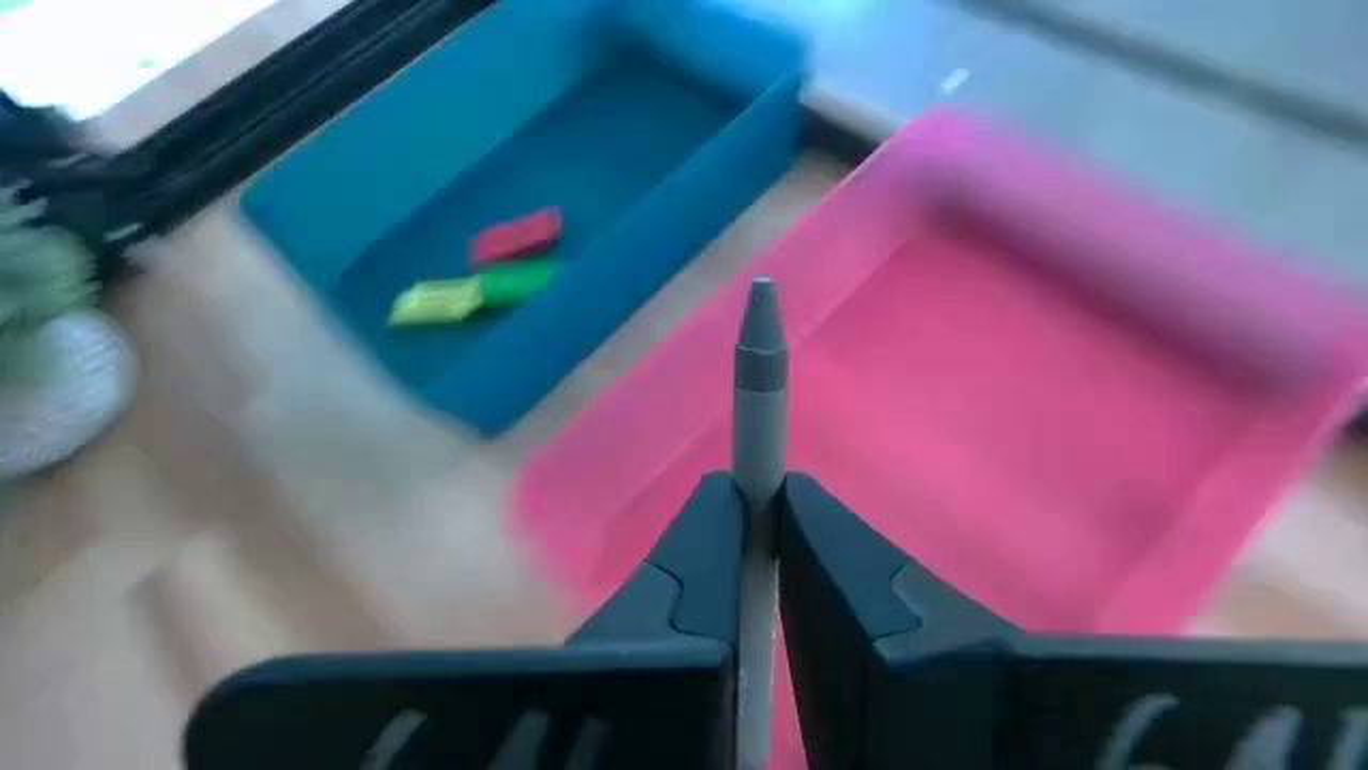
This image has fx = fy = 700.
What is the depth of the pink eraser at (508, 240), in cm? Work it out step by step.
True span ≈ 5.4 cm
Endpoints: (472, 253), (561, 223)
Apparent span = √((561 − 472)² + (253 − 223)²) = 94 px
Distance = focal length × true span / apparent span = 700 × 5.4 / 94 = 40.2 cm
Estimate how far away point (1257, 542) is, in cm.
26.4
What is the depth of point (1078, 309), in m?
0.323
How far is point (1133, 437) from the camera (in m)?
0.290
